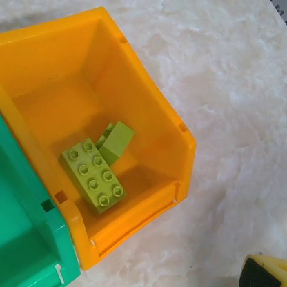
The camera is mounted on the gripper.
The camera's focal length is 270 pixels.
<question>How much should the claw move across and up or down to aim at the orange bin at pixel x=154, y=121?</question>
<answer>right by 1.6 inches and up by 0.2 inches</answer>
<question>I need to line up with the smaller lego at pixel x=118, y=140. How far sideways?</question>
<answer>right by 0.4 inches</answer>
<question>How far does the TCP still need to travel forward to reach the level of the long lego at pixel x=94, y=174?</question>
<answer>5.8 inches</answer>
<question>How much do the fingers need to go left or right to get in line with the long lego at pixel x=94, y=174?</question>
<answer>left by 0.4 inches</answer>
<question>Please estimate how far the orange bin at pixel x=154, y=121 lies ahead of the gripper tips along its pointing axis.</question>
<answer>6.2 inches</answer>
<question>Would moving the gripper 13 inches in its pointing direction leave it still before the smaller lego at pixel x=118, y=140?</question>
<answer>no</answer>
